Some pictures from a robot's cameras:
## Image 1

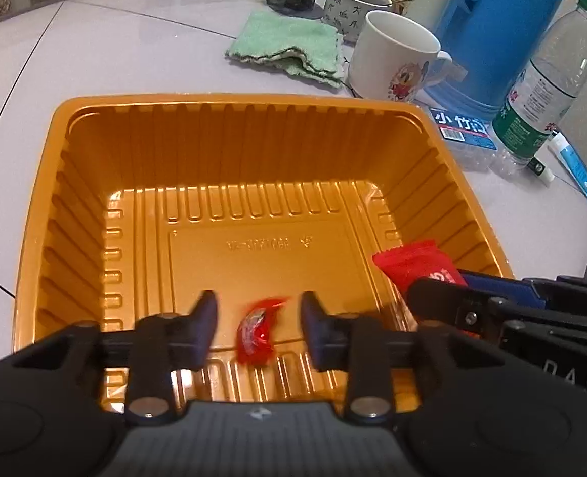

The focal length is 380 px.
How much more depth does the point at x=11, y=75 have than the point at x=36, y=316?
roughly 154 mm
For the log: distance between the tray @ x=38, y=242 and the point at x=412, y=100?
roughly 365 mm
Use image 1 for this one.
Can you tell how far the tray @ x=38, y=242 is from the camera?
roughly 148 mm
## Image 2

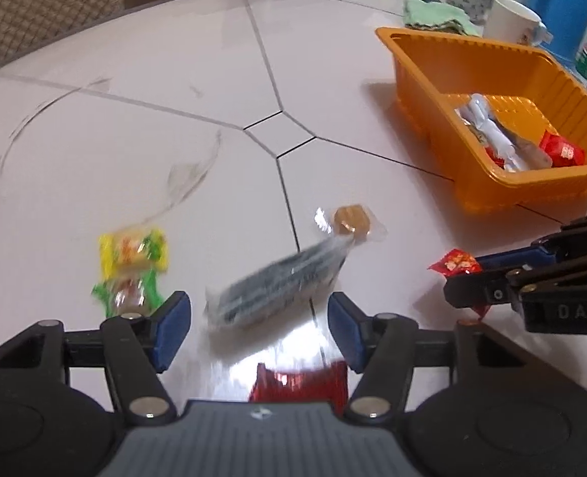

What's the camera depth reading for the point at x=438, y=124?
roughly 281 mm
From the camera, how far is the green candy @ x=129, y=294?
roughly 201 mm
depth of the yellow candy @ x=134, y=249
roughly 222 mm
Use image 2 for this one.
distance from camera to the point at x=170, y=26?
roughly 423 mm
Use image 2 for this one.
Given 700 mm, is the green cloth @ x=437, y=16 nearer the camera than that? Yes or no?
yes
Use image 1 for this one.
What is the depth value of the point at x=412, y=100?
roughly 371 mm
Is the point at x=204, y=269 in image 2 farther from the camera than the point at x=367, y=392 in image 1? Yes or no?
yes
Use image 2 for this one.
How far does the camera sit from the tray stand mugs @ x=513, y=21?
roughly 411 mm
